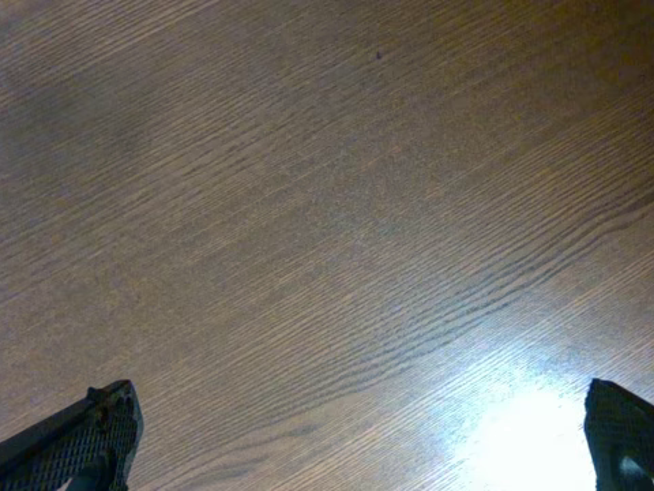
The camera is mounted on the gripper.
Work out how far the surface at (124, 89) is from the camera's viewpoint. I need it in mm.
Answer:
292mm
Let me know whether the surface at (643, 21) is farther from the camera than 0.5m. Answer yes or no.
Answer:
no
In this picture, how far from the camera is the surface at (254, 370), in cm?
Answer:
29.3cm
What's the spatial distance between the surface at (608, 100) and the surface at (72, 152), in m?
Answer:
0.369m
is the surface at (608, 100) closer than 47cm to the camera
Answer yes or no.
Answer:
yes
